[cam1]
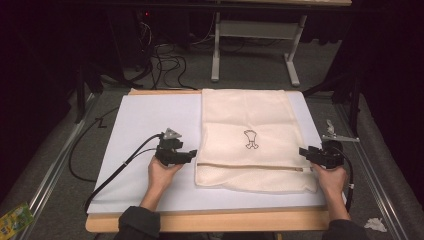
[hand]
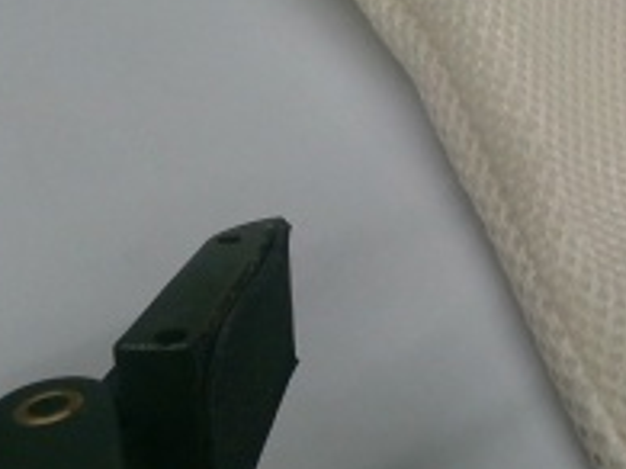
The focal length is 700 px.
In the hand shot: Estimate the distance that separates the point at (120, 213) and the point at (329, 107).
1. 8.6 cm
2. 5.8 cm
2.
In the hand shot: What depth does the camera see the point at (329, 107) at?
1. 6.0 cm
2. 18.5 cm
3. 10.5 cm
2.
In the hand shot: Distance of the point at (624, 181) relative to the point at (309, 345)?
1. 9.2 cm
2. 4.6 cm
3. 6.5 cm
1.
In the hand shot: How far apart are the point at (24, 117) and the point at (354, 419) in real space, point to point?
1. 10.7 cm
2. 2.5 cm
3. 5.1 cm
1.
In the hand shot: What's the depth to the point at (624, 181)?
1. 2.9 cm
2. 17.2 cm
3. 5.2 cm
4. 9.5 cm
2.
